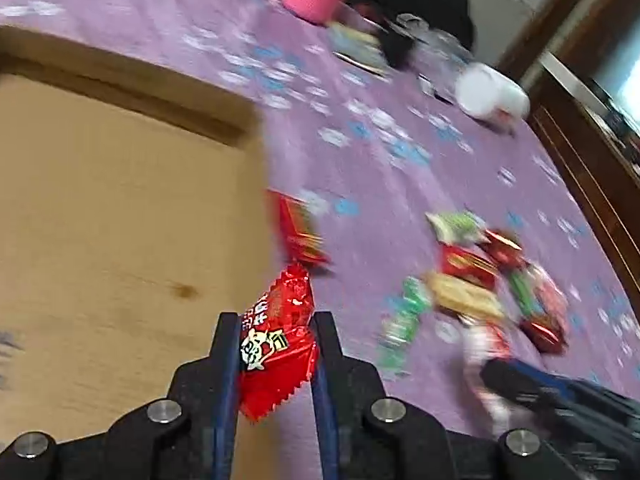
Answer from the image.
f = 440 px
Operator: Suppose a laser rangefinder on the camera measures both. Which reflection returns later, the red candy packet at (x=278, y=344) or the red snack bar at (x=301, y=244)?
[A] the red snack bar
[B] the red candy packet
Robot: A
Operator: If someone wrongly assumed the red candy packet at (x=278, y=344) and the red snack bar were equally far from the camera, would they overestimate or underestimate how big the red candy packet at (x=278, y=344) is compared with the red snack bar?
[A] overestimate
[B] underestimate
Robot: A
